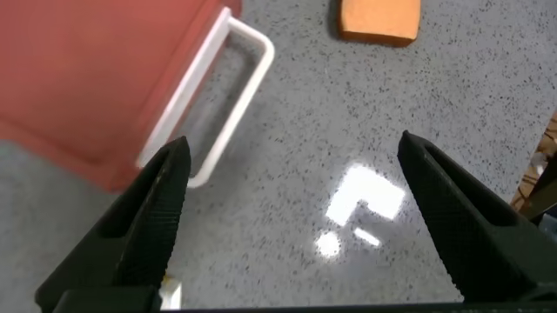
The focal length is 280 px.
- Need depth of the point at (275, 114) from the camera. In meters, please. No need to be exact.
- 0.29 meters.
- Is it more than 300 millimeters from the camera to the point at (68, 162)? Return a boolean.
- False
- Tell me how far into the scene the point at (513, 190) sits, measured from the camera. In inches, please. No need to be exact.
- 12 inches.
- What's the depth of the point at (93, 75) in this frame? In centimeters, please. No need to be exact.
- 20 centimeters.
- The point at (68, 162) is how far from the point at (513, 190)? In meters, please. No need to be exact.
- 0.42 meters.
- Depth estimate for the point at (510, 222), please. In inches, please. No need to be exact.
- 3 inches.
